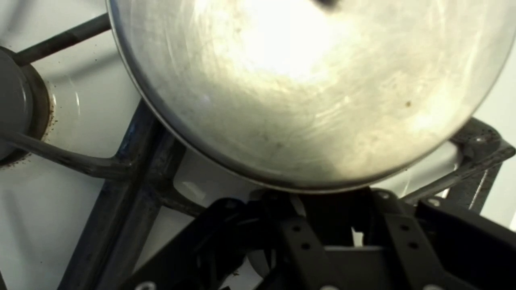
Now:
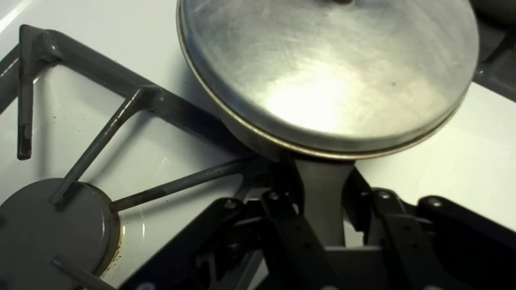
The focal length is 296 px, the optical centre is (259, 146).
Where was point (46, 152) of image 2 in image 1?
out of view
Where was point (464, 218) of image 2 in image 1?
on the gripper
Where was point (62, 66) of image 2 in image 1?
out of view
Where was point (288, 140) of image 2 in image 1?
moved
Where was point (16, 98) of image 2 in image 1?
out of view
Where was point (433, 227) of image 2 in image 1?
on the gripper
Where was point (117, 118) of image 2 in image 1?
out of view
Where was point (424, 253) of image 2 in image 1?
on the gripper
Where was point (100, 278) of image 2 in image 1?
[41, 143]
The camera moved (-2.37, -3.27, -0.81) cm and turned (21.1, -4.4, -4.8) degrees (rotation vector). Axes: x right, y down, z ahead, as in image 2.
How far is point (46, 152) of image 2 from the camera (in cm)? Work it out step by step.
Match in image 1: out of view, so can't triangulate
Estimated depth ≈ 24.5 cm
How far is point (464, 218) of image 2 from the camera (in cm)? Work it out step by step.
Match in image 1: it moves with the camera, so can't triangulate
Estimated depth ≈ 10.8 cm
